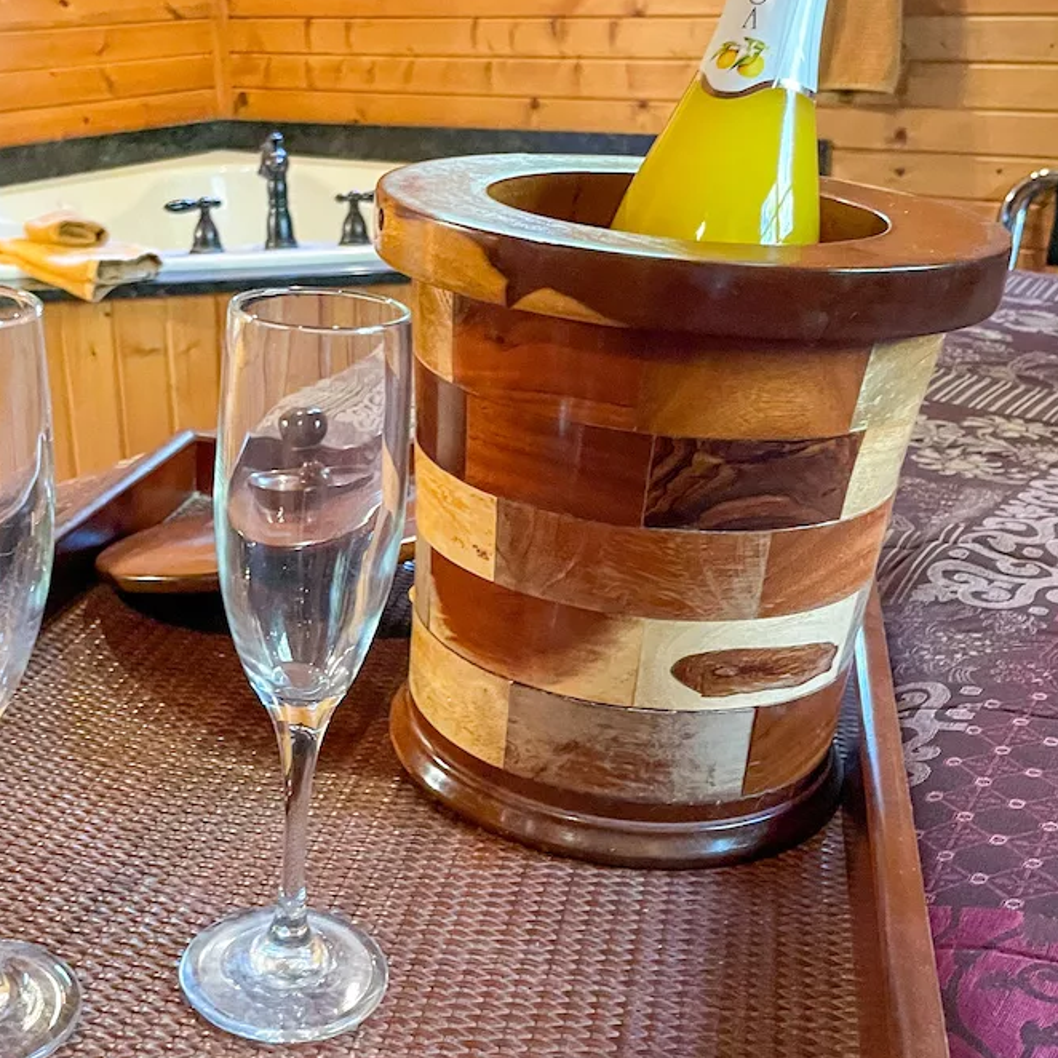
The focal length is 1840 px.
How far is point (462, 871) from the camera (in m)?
0.634
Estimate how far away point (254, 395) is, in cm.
58.5
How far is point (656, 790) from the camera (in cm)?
63.0
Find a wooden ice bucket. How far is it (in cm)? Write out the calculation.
Position in the image: (656, 494)
Opposite edges: (592, 857), (696, 248)
Size in pixels = √((696 - 592)² + (857 - 248)²) = 618 px
Actual size ≈ 20.4 cm
Depth = focal length · actual size / size in pixels = 1840 · 20.4 / 618 = 60.7 cm
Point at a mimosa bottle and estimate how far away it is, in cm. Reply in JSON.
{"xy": [764, 37], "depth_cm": 66.3}
